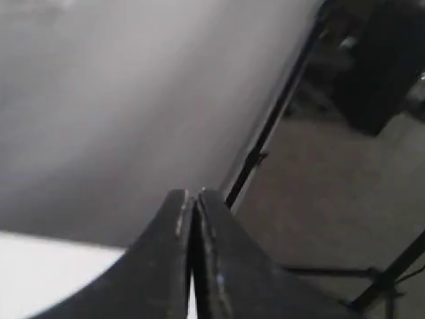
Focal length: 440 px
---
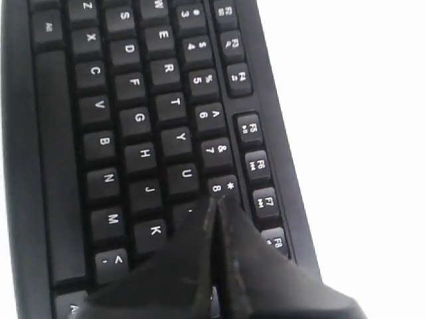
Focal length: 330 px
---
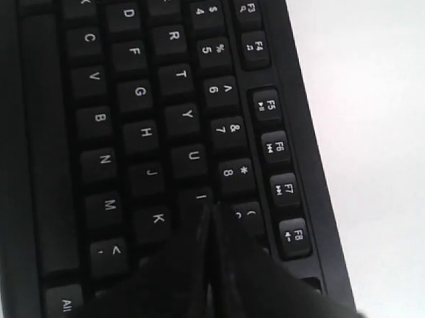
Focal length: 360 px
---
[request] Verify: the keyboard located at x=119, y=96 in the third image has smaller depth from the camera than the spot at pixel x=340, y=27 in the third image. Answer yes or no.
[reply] yes
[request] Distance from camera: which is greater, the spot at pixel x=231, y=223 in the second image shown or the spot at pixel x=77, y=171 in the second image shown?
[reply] It's the spot at pixel x=77, y=171 in the second image shown.
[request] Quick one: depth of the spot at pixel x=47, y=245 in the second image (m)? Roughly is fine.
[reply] The depth is 0.15 m.
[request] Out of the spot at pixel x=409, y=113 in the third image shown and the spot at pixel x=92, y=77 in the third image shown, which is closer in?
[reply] It looks like the spot at pixel x=92, y=77 in the third image shown is nearer.
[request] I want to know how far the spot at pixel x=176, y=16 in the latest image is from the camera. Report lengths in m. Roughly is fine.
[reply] The spot at pixel x=176, y=16 in the latest image sits about 0.16 m away.
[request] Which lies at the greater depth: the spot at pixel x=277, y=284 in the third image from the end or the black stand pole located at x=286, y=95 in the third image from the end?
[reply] The black stand pole located at x=286, y=95 in the third image from the end is further away.
